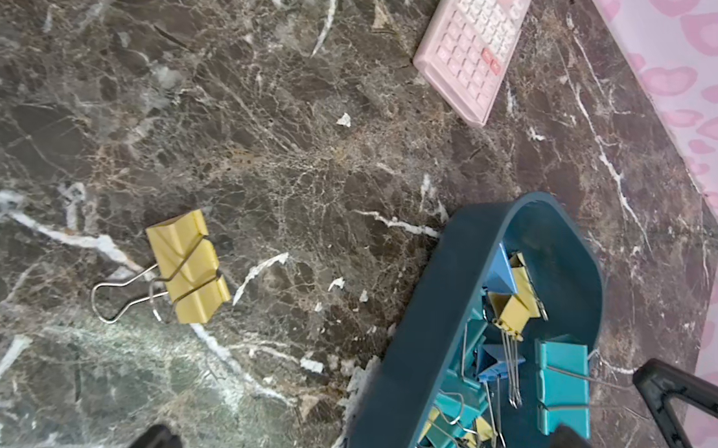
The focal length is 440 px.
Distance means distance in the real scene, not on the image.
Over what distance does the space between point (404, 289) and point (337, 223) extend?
0.251ft

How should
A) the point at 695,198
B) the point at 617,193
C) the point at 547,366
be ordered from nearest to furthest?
the point at 547,366 → the point at 617,193 → the point at 695,198

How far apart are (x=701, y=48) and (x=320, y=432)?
568mm

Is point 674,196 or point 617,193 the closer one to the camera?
point 617,193

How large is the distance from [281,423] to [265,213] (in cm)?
12.1

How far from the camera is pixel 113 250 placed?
0.213 metres

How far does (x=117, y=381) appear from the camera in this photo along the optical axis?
219 millimetres

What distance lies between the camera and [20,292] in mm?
194

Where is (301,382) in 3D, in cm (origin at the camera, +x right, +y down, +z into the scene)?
(-3.6, 9.3, 27.9)

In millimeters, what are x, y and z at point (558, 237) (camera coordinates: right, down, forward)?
(161, 9, 351)

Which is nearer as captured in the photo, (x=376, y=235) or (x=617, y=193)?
(x=376, y=235)

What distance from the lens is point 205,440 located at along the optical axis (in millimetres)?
246

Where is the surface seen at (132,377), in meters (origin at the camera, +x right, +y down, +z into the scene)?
(-0.114, 0.072, 0.222)

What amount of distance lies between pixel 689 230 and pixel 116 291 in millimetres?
751

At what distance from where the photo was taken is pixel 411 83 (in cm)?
31.6

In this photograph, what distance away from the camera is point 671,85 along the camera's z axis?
0.559m

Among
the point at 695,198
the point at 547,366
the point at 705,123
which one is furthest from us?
the point at 695,198

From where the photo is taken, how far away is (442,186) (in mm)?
341

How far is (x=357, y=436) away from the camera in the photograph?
0.288m

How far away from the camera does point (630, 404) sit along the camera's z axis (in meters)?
0.560

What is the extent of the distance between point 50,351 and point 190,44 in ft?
0.506

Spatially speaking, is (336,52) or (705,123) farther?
(705,123)
